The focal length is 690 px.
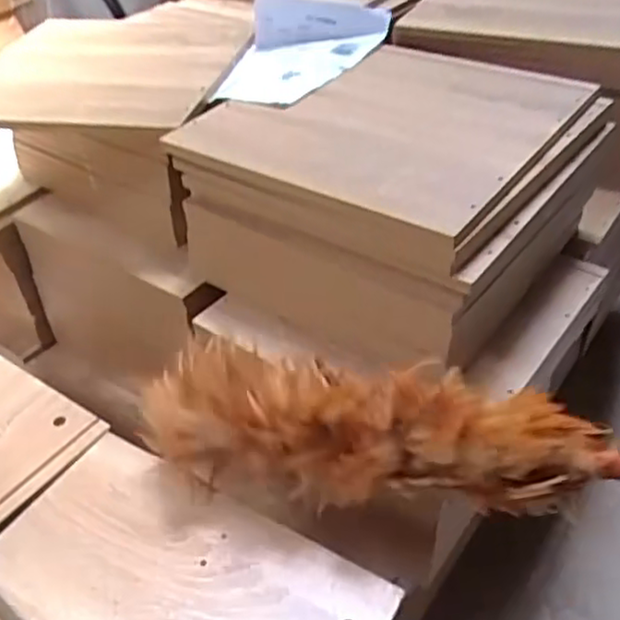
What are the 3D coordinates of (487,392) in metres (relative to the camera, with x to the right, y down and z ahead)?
(0.200, 0.093, 0.781)

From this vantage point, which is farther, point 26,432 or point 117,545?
point 26,432

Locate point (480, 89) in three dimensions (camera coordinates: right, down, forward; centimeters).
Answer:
(22.1, -28.7, 89.8)

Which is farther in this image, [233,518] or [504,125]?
[504,125]

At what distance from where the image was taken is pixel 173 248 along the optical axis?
44.05 inches

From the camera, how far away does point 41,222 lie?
1117 mm

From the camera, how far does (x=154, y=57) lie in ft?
3.536

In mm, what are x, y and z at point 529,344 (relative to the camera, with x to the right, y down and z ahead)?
(264, 42, 836)

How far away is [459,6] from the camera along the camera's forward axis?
3.716 feet

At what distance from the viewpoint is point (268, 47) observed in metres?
1.047

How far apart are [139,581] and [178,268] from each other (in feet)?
1.533

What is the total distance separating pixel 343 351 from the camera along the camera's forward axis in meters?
0.877

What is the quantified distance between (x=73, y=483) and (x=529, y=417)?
1.523 feet

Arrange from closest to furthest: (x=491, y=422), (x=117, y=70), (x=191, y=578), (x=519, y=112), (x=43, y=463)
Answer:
(x=491, y=422) < (x=191, y=578) < (x=43, y=463) < (x=519, y=112) < (x=117, y=70)

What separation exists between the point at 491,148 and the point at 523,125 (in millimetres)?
71

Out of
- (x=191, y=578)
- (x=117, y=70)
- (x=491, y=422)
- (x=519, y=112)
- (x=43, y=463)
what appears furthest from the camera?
(x=117, y=70)

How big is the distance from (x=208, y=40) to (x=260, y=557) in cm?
82.6

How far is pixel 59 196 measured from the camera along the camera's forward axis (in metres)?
1.204

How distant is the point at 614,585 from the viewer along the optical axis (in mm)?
1243

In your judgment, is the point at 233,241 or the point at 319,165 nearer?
the point at 319,165

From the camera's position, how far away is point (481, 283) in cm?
69.7

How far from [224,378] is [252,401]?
3.5cm

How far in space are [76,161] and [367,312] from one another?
1.892ft
